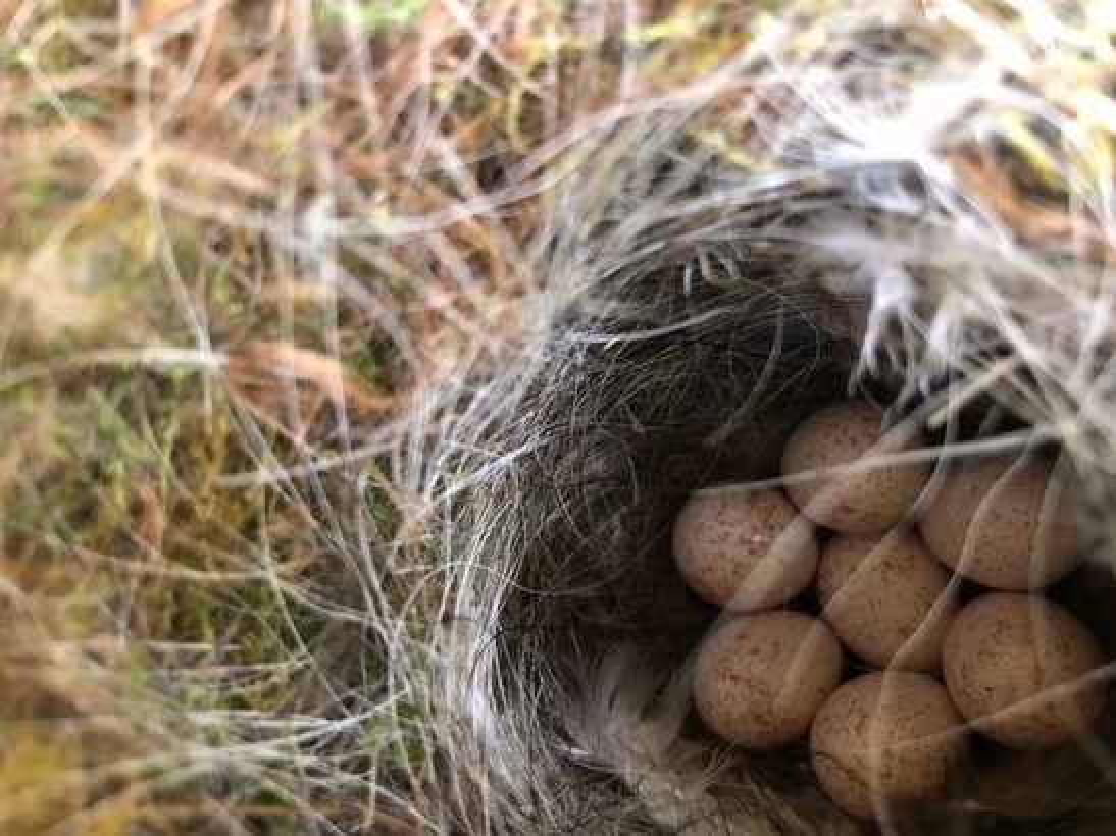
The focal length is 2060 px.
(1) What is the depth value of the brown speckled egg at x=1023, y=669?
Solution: 0.179 m
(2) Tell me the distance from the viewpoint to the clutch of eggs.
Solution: 0.190 m
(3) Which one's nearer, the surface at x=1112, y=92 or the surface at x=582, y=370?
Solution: the surface at x=1112, y=92
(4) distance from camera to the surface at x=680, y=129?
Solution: 0.161 m
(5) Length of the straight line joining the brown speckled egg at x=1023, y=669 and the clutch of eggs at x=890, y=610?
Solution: 0.015 m
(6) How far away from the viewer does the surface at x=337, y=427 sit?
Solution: 0.164 m
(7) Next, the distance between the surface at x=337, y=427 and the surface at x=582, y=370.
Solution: 0.028 m
